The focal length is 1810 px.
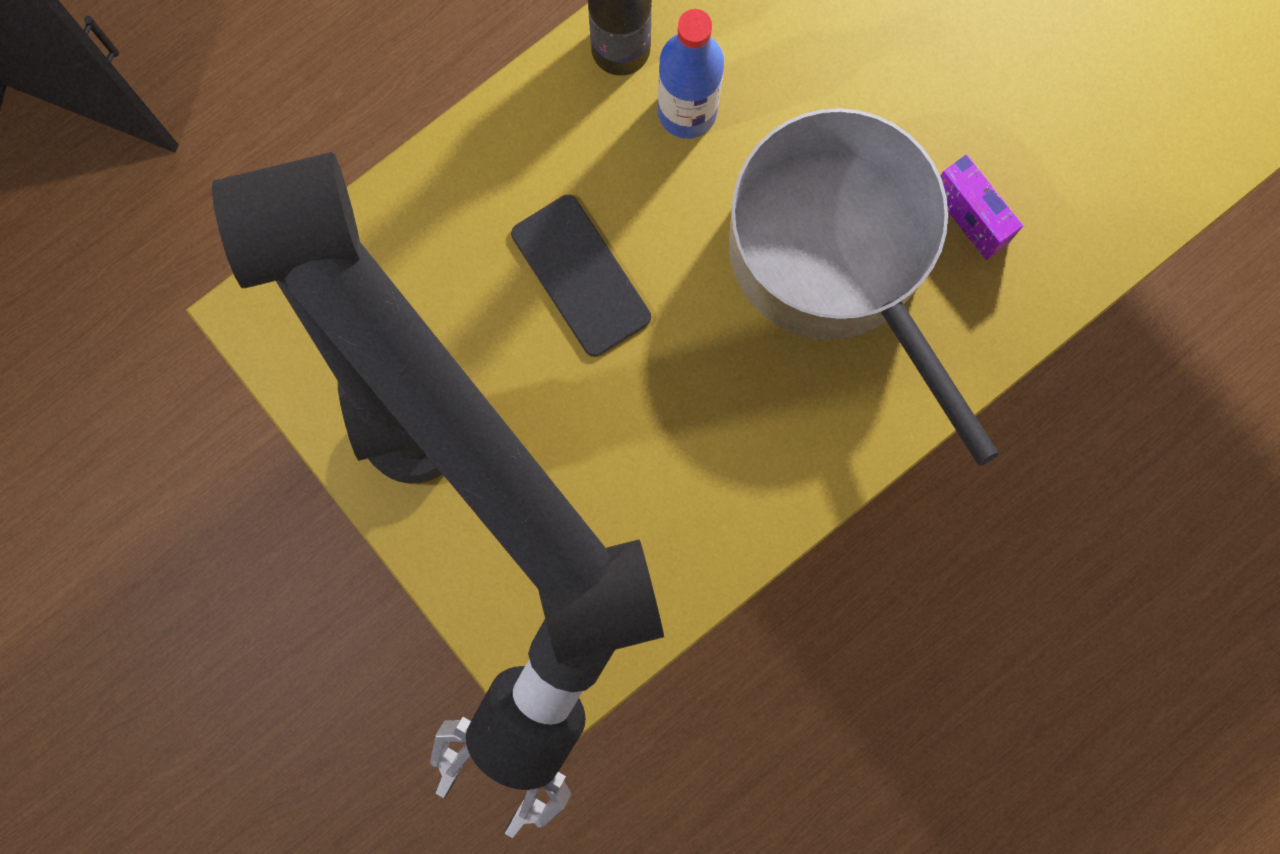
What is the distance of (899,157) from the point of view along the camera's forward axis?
5.704ft

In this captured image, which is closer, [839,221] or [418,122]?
[839,221]

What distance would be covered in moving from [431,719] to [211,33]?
1.094m

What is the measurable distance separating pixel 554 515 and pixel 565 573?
0.142 ft

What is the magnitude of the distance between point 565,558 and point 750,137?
0.663 metres

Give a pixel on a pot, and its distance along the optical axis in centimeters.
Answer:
(846, 238), 178.3 centimeters

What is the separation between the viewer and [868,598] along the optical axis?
2.641m

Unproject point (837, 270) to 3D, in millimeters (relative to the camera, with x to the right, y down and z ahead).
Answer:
(194, -154, 1778)

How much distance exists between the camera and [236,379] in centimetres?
268.6

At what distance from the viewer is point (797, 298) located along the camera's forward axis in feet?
5.820

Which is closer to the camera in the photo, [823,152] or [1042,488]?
[823,152]

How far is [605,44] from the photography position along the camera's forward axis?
1734 millimetres

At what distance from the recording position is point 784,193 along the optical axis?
5.870 ft

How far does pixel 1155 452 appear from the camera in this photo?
267.3 cm

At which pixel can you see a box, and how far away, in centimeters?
[978, 208], 172.0 centimeters

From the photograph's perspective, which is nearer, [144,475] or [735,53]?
[735,53]

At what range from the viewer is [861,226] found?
70.26 inches

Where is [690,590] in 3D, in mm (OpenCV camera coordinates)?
(48, 157, 1736)

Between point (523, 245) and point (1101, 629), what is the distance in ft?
4.123
